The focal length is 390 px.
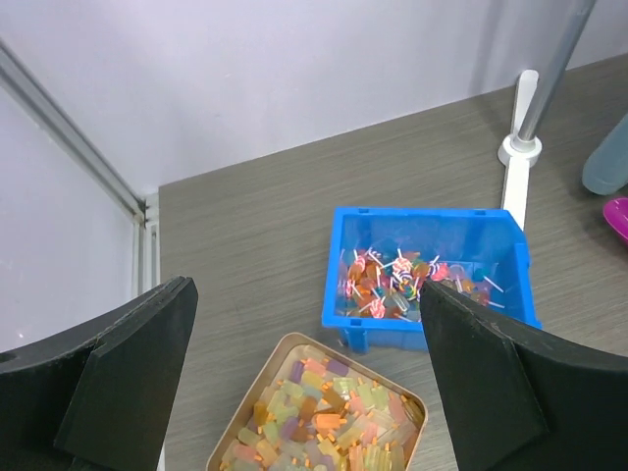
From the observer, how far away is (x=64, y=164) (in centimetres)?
55.0

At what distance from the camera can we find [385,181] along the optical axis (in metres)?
0.630

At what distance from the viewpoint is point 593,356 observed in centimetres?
7.3

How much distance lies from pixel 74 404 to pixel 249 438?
16.83 inches

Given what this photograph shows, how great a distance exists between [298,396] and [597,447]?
17.40 inches

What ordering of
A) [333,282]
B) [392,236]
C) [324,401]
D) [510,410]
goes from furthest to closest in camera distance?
[392,236]
[324,401]
[333,282]
[510,410]

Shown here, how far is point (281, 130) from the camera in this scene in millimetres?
669

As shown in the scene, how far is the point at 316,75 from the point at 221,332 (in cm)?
41.0

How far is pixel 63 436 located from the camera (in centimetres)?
7.0

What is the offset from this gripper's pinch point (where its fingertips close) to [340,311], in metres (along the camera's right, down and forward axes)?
(0.033, 0.070, 0.309)

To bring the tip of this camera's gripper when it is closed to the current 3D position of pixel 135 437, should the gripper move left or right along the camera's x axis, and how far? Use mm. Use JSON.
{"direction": "left", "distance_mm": 43}

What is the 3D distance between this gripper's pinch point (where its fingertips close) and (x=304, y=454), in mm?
362

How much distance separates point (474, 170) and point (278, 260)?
34.3cm

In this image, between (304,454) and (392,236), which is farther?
(392,236)

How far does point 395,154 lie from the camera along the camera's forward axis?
65.6 cm

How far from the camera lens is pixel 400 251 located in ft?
1.725

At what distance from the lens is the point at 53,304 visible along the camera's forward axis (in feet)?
1.474

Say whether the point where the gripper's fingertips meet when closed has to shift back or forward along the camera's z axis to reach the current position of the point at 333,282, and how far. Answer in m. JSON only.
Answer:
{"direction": "forward", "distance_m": 0.276}

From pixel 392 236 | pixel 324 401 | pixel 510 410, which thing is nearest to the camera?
pixel 510 410

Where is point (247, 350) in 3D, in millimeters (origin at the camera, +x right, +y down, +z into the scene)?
(-90, 152, 516)

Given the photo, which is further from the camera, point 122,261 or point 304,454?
point 122,261

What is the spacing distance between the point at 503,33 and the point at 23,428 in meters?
0.738

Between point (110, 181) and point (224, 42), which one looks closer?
point (224, 42)

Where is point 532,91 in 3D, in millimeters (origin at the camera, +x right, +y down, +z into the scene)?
(370, -249, 650)

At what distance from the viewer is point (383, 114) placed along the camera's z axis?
2.260 ft

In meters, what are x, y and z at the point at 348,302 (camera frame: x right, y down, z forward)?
(0.045, 0.086, 0.510)

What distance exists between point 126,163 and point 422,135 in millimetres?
511
